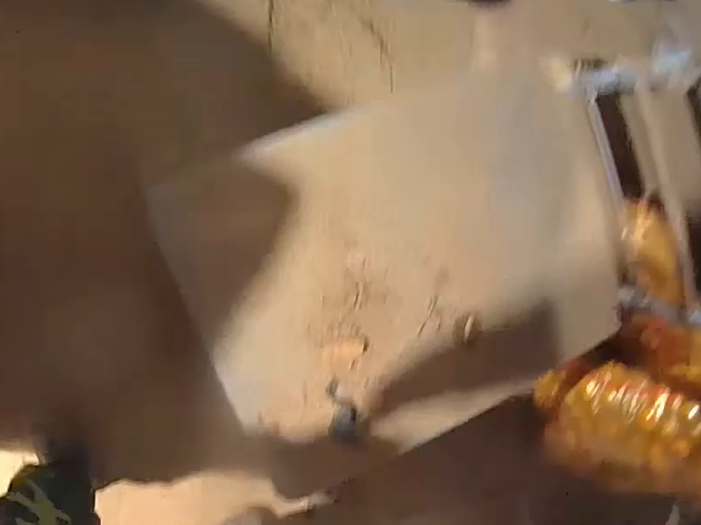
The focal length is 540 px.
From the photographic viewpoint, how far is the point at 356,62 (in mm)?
1036

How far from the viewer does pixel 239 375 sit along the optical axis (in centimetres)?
80.6

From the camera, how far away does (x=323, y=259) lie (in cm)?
83.6

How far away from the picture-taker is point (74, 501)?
27.26 inches

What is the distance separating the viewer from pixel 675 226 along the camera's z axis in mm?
818

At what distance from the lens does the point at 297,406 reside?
0.83m

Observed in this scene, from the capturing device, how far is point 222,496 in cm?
103.8

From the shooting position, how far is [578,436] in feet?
3.52
